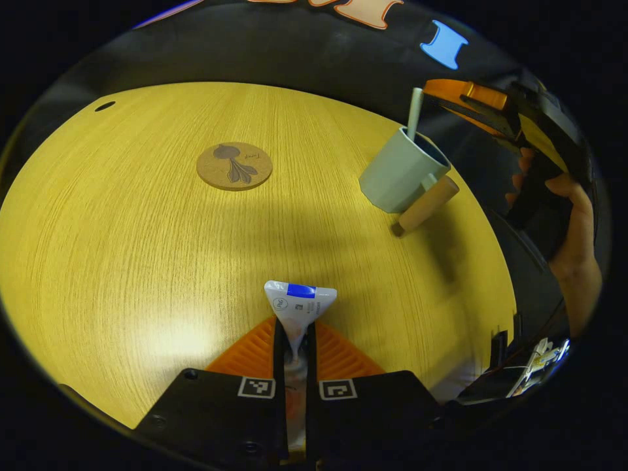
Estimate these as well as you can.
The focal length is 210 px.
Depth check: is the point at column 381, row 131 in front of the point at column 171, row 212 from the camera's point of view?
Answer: No.
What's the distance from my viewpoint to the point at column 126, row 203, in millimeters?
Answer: Approximately 142 millimeters.
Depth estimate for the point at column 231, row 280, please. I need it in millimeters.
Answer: Approximately 148 millimeters.
